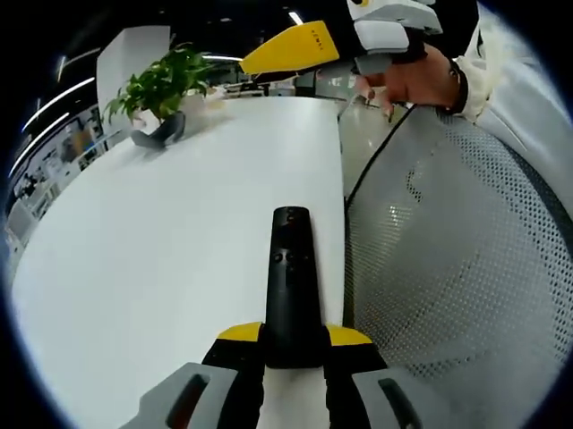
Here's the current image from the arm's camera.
What's the z-distance of the white table at <179, 250> from the camera (inches)? Roughly is fine. 7
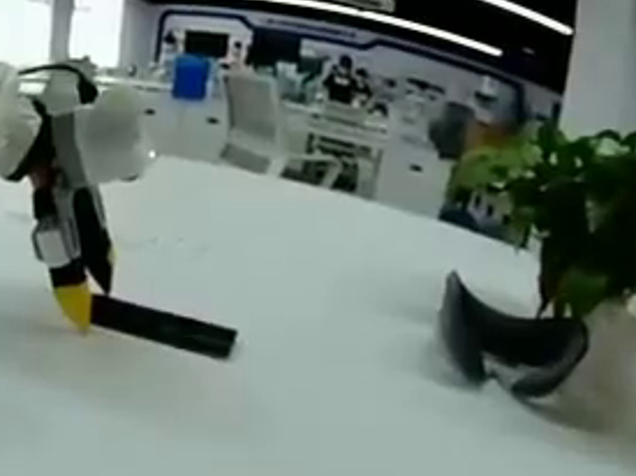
What's the z-distance of the spot at <280, 137> from the camera (inches)? Roughly is fine. 82
